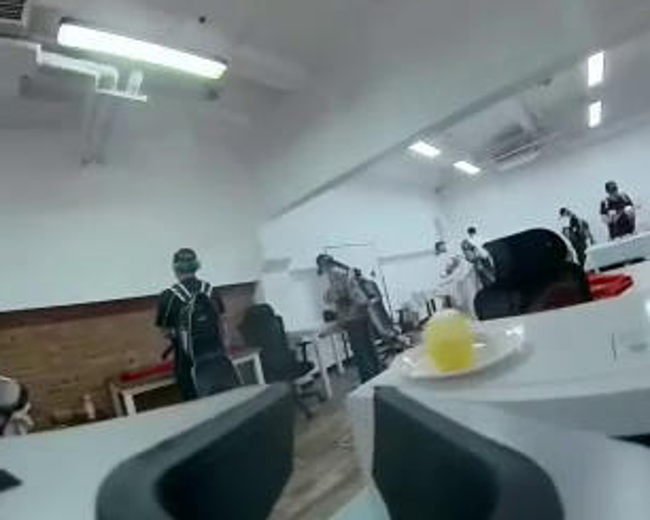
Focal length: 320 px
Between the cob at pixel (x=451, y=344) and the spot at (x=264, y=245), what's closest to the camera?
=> The cob at pixel (x=451, y=344) is closest.
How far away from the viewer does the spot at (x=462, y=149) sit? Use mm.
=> Maybe 5184 mm.
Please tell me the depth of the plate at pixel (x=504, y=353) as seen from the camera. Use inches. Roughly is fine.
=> It's about 12 in away.
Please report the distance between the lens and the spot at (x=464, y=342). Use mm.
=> Depth: 320 mm.
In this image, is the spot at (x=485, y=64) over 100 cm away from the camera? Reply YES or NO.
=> YES.
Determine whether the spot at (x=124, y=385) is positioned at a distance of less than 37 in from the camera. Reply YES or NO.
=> NO.
